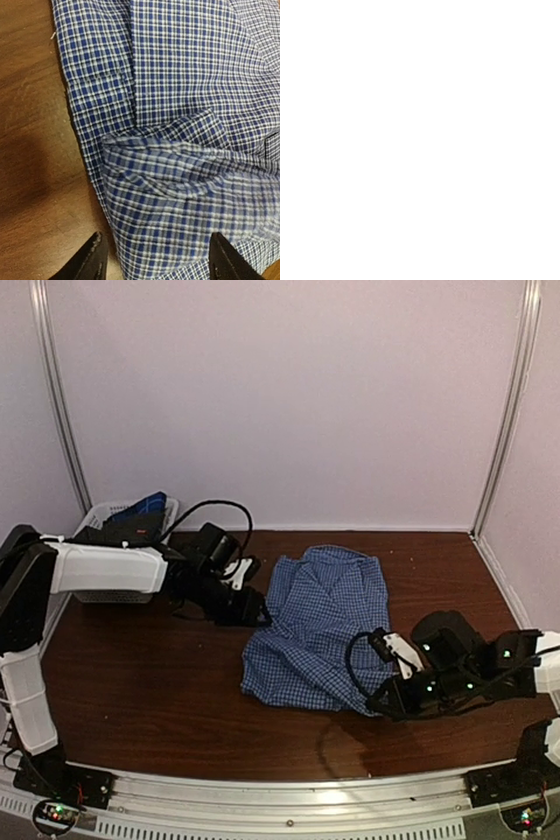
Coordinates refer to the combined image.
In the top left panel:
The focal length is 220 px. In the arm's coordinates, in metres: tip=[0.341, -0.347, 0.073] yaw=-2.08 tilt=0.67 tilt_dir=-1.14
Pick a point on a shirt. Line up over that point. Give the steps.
Shirt: at (202, 97)
Spot straight below the gripper: (133, 222)
Gap right in the picture ≈ 0.059 m
Gap up in the picture ≈ 0.085 m
Picture right, in the arm's axes = (cos(yaw), sin(yaw)) = (cos(-2.08), sin(-2.08)) = (-0.487, -0.873)
Picture up, in the arm's axes = (-sin(yaw), cos(yaw)) = (0.873, -0.487)
Move = gap right × picture right + gap up × picture up = 0.059 × (-0.487, -0.873) + 0.085 × (0.873, -0.487) = (0.045, -0.093) m
Goal = tip + move = (0.341, -0.347) + (0.045, -0.093) = (0.386, -0.440) m
Distance to move = √(0.045² + (-0.093)²) = 0.103 m
Already lined up (within 0.02 m)? 0.103 ≥ 0.02, so no
